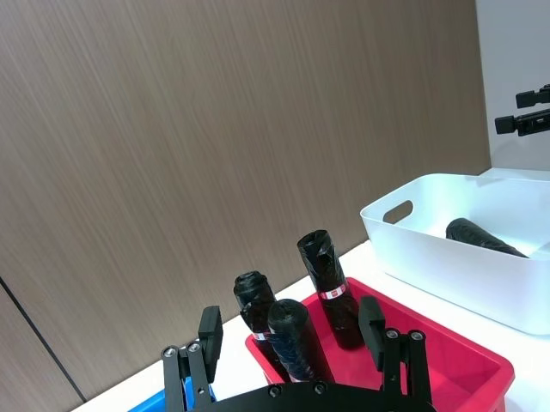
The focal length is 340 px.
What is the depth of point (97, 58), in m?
0.452
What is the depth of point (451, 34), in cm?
71.1
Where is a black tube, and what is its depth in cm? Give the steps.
Pixel: (315, 246)
Edge pixels: (310, 233), (357, 347)
Span in the image = √((357 - 310)² + (347 - 233)²) = 123 px
True span ≈ 16.2 cm
Depth = focal length · true span / span in the image = 340 · 16.2 / 123 = 44.8 cm
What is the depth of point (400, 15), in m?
0.649
